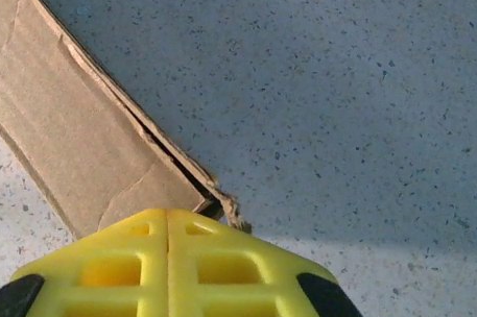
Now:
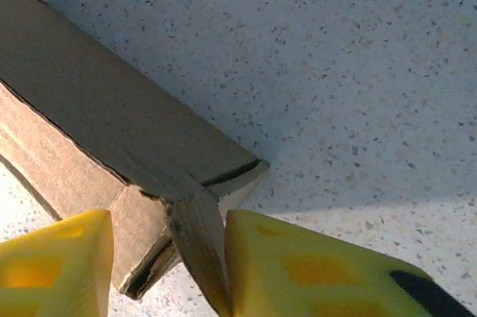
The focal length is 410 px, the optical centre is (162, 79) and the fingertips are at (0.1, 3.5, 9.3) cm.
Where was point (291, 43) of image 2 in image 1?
[241, 56]
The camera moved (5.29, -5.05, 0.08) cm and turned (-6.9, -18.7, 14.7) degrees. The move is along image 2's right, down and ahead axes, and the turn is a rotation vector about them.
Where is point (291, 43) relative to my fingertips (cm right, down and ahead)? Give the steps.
Same point in image 1: (241, 56)
Lens distortion: small
Corrected for the turn = (241, 56) rotated by (6.9, 18.7, -14.7) degrees = (379, -41)
Disparity in x = 379 - 291 = 88 px
Pixels from centre = 379 - 162 = 217 px
Depth = (focal length · move right - pixels from centre · move ahead) / disparity = (410 · 5.29 - 217 · 0.08) / 88 = (2168.9 - 17.36) / 88 = 2151.54 / 88 = 24.4 cm
Right of the camera = (x - centre x) · depth / focal length = (291 - 162) · 24.4 / 410 = 7.7 cm
Down from the camera = (y - centre y) · depth / focal length = (43 - 79) · 24.4 / 410 = -2.1 cm
From the fingertips = (right, down, depth) - fingertips = (7.7, -2.1, 24.4) - (0.1, 3.5, 9.3) = (7.6, -5.6, 15.1) cm
Is that point where the fingertips would close? no
